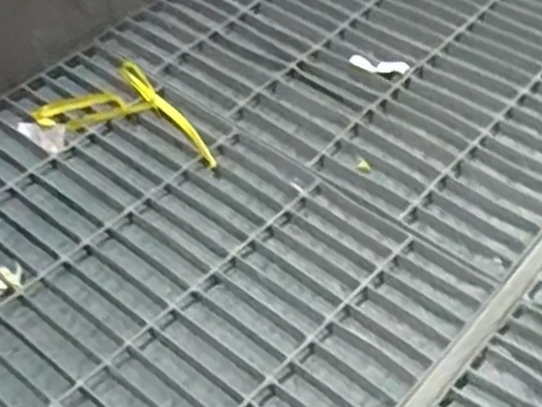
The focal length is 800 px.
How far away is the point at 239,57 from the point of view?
1.602 metres

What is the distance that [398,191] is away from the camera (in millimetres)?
1356

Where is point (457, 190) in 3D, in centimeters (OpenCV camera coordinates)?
(31.5, -2.1, 135.6)

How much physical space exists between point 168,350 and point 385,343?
1.013 feet

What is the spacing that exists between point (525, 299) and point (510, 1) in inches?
29.36

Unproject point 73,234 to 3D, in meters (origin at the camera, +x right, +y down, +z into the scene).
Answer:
(-0.311, 0.050, 1.256)

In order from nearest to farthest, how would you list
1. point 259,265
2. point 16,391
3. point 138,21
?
1. point 16,391
2. point 259,265
3. point 138,21

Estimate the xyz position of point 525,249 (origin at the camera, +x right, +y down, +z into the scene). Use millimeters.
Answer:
(396, 72, 1245)

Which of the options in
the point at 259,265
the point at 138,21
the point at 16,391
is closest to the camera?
the point at 16,391

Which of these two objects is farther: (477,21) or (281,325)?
(477,21)

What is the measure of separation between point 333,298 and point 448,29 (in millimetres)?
663

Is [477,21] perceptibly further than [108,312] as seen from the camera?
Yes

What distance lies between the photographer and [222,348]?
44.14 inches

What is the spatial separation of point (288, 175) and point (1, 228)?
1.548 ft

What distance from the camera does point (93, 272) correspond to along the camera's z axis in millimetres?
1207

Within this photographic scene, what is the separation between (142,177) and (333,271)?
36.7 cm

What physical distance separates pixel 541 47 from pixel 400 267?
60.0 cm

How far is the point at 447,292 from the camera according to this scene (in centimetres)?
119.9

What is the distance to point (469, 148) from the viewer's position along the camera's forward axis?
139.9 centimetres

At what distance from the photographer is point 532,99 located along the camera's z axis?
4.828ft

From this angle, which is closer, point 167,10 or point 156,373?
point 156,373

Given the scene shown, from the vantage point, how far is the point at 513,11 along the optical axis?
1.645 m

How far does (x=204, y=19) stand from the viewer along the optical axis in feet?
5.372
